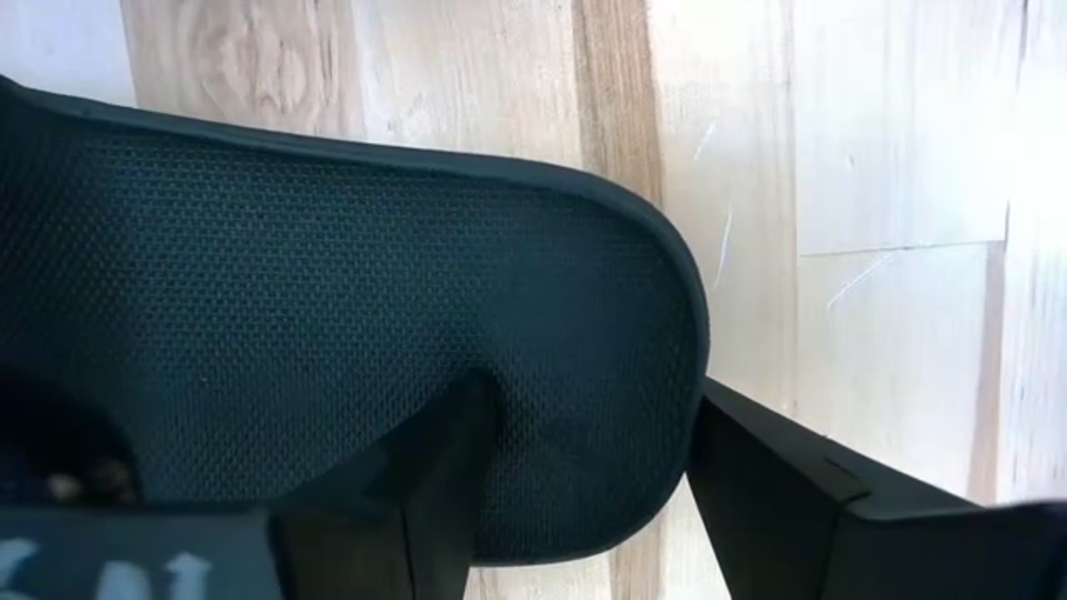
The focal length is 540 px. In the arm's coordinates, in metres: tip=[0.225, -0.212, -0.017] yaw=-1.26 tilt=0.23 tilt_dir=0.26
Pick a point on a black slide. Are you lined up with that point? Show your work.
Black slide: at (260, 280)
Where the gripper would land: (588, 399)
Gap right in the picture ≈ -0.058 m
Gap up in the picture ≈ 0.025 m
Picture right, in the arm's axes = (cos(yaw), sin(yaw)) = (cos(-1.26), sin(-1.26)) = (0.306, -0.952)
Picture up, in the arm's axes = (-sin(yaw), cos(yaw)) = (0.952, 0.306)
Move = gap right × picture right + gap up × picture up = -0.058 × (0.306, -0.952) + 0.025 × (0.952, 0.306) = (0.006, 0.063) m
New position = tip + move = (0.225, -0.212) + (0.006, 0.063) = (0.231, -0.149) m
Distance to move = √(0.006² + 0.063²) = 0.063 m
Lined up (within 0.02 m)? 0.063 ≥ 0.02, so no
